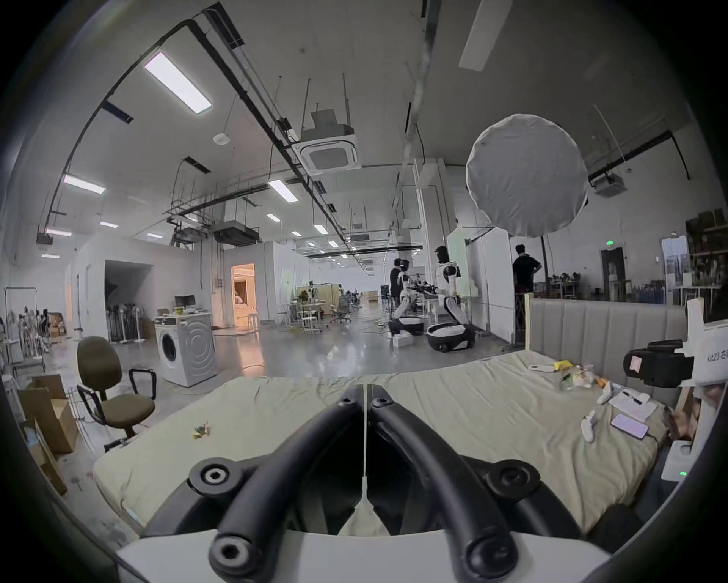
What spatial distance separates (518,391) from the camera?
725 mm

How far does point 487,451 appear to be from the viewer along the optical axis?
454mm

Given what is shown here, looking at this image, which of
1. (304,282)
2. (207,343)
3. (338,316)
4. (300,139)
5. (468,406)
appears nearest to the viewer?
(468,406)

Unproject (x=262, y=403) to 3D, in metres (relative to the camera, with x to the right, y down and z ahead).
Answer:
(-0.481, 0.526, 0.866)

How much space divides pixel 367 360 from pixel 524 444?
2.75 meters

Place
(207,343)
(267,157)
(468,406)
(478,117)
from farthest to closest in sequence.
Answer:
(267,157), (478,117), (207,343), (468,406)

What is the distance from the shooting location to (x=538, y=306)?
1.07 meters

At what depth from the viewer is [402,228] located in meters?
7.98

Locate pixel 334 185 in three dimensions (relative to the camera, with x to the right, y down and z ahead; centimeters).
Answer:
(-114.2, -407.1, 749.0)

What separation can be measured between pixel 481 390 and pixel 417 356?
223.0cm

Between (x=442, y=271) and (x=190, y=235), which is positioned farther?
(x=190, y=235)

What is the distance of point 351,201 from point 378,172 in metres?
2.05

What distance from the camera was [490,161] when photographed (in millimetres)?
1026

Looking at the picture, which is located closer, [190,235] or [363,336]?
[363,336]

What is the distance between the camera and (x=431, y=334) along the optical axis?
121.10 inches

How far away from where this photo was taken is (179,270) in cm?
554.8

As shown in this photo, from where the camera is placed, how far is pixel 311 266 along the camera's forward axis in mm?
8002

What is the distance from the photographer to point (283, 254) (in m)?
7.61

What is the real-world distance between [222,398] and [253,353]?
3.33 meters

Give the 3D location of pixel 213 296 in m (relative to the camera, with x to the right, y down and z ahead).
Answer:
(-5.289, 0.127, 6.384)

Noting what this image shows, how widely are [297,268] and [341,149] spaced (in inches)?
216.88

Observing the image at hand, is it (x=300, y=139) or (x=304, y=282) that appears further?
(x=304, y=282)

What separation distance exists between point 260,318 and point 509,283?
286.01 inches
